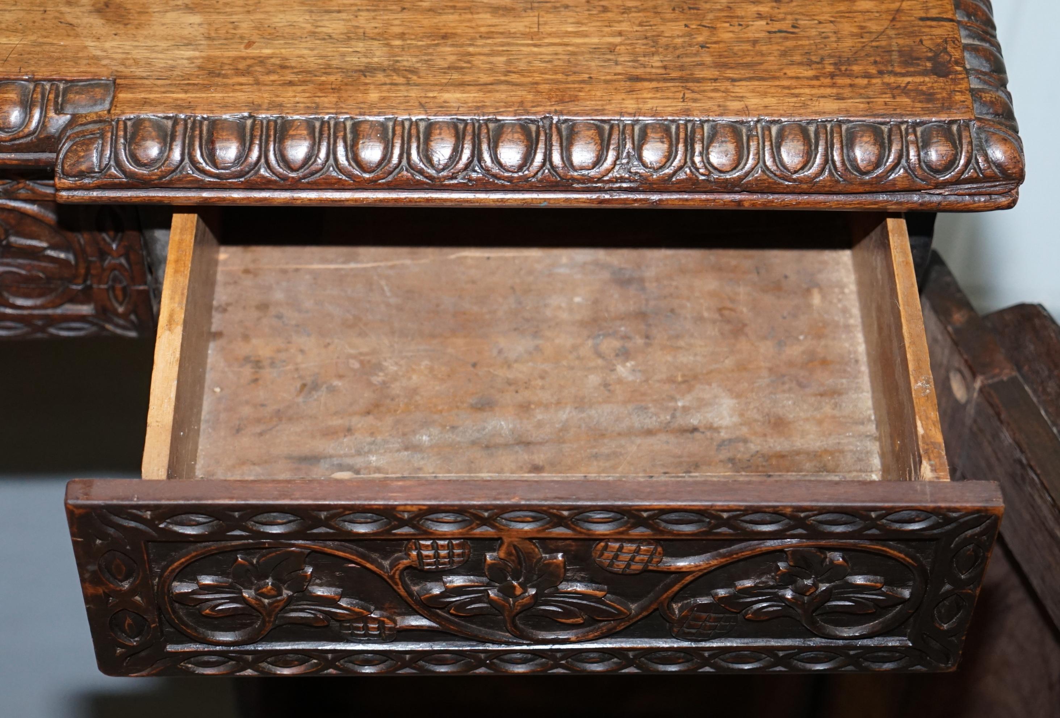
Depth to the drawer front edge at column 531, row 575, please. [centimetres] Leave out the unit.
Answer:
85.3
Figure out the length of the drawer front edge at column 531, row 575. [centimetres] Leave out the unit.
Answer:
41.0
